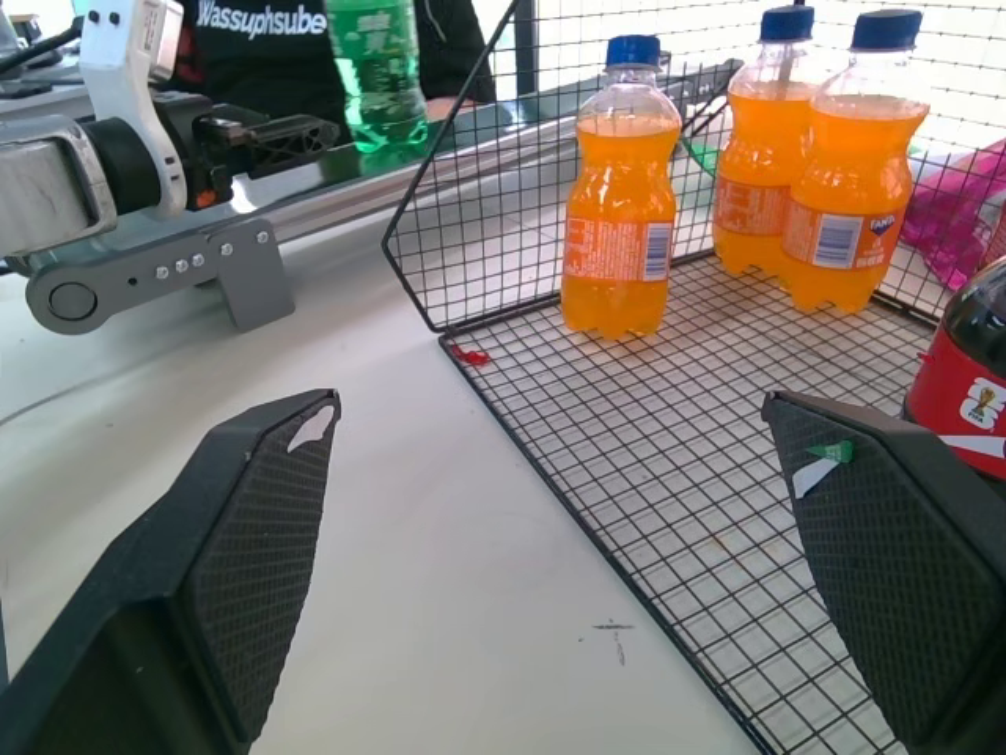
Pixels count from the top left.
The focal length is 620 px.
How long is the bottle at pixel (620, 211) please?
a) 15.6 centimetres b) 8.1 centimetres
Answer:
a
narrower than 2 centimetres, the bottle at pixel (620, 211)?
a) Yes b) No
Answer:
b
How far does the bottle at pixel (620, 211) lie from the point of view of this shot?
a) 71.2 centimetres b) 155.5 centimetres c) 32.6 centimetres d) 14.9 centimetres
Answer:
c
